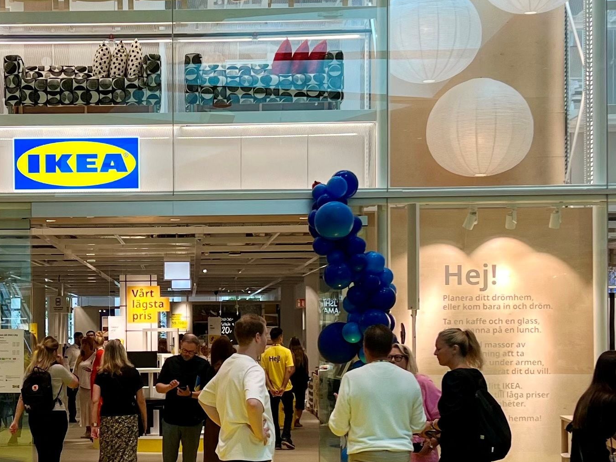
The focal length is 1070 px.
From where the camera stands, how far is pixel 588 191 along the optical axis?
890 cm

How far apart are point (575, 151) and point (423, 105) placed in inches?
53.6

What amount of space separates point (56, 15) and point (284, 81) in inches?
86.5

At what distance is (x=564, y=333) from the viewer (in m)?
8.78

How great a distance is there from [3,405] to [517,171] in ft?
16.2

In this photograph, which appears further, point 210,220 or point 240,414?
point 210,220

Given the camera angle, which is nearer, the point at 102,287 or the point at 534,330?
the point at 534,330

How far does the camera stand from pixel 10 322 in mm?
9692

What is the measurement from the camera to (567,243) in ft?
29.2

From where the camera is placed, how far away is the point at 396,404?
17.4ft

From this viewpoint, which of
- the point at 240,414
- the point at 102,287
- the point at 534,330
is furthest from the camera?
the point at 102,287

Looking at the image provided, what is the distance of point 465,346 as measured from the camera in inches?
225

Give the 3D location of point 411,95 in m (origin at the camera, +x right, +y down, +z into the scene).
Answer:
(0.89, -1.16, 9.25)

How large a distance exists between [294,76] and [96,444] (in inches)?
217

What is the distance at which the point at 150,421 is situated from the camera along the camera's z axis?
44.7 ft

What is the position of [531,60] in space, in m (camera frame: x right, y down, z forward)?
(1.92, -1.47, 9.17)

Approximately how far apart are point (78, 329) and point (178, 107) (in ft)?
17.7

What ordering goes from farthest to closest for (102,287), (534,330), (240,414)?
(102,287) → (534,330) → (240,414)

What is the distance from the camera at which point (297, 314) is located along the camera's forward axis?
15.4m

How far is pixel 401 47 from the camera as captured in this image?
9.31 m

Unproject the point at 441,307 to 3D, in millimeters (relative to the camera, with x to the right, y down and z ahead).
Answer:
(1120, 646, 8910)

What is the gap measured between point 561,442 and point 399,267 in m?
2.07
